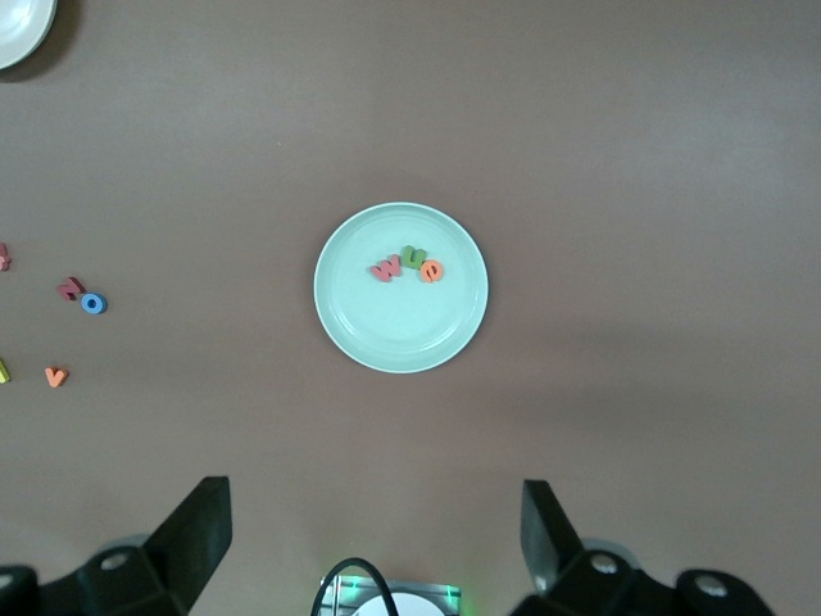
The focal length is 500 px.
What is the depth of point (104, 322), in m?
0.610
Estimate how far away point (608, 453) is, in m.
0.638
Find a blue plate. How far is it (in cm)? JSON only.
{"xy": [406, 324], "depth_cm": 59.7}
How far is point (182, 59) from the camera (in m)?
0.536
